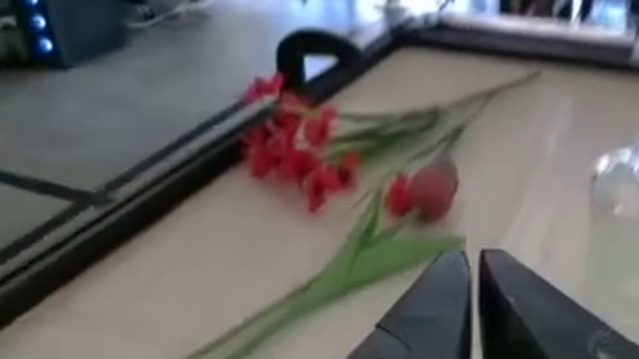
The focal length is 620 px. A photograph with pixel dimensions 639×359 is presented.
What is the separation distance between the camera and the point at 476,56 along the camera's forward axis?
2.364 ft

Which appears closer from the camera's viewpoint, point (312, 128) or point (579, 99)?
point (312, 128)

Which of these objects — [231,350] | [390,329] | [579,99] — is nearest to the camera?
[390,329]

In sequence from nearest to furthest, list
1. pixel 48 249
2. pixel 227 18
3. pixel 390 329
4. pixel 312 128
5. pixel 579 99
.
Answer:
pixel 390 329 → pixel 48 249 → pixel 312 128 → pixel 579 99 → pixel 227 18

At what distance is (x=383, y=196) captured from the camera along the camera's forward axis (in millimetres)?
449

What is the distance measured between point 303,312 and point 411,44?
1.606ft

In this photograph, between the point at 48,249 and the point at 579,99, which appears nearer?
the point at 48,249

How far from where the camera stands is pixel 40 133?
8.711 ft

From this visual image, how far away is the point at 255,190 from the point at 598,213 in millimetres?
261

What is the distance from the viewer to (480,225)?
0.42 m

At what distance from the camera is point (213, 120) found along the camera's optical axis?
265.4 centimetres

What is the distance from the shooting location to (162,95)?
114.95 inches

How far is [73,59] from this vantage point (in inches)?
130.14

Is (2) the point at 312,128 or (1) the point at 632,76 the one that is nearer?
(2) the point at 312,128

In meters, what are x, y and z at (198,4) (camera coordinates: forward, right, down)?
(4.242, -0.780, -1.164)

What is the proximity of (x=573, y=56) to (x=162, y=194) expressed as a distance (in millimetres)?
474

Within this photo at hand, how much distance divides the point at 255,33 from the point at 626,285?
11.561 ft

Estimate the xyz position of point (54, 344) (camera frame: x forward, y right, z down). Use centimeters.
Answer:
(35.7, -14.0, 8.9)

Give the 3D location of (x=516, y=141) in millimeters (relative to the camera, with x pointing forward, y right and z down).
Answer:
(524, 174, -34)

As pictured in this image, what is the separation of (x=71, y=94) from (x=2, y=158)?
2.003 feet

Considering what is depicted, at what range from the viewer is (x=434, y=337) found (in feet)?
0.23

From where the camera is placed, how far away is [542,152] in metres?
0.50
